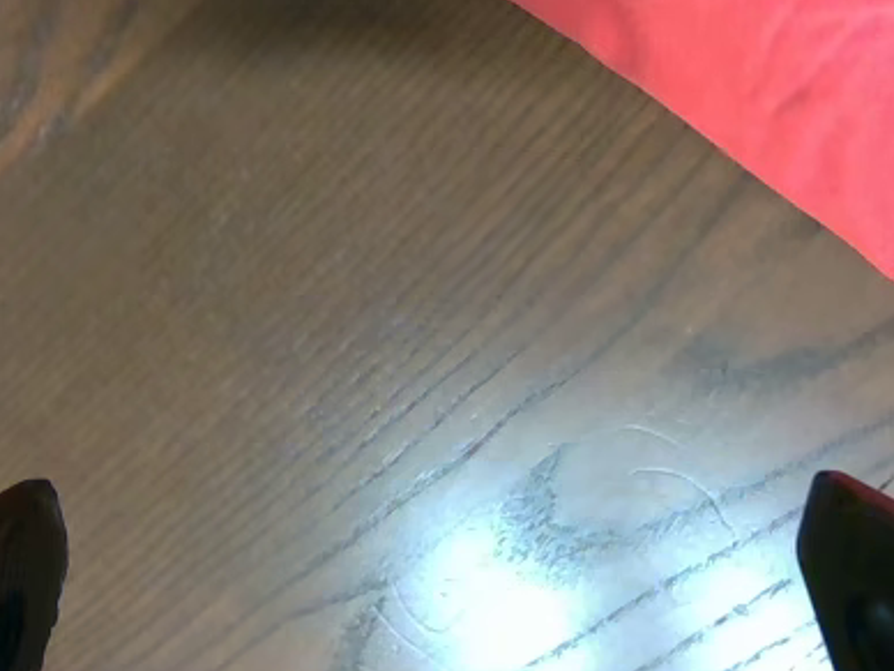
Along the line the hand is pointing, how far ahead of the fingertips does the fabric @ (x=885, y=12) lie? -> 151 mm.
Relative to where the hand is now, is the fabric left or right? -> Right.
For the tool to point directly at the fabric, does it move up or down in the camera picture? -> Up.
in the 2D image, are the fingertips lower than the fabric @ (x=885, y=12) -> Yes.
